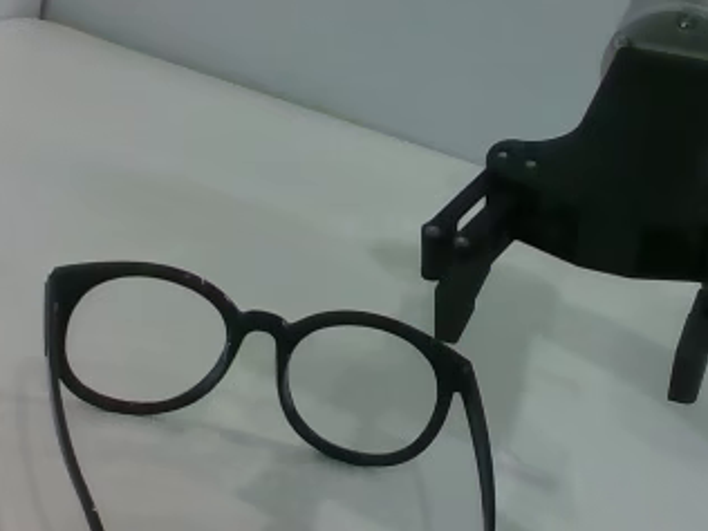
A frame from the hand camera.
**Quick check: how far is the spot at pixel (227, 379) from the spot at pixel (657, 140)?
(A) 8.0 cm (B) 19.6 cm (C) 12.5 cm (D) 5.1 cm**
B

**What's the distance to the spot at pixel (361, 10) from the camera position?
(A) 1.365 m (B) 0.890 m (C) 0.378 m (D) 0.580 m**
B

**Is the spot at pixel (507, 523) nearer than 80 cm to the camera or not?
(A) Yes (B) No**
A

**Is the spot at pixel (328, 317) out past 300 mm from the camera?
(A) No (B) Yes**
B

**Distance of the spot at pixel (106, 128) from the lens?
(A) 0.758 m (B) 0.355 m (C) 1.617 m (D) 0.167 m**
A

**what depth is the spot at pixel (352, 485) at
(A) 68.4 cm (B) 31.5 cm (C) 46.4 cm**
C

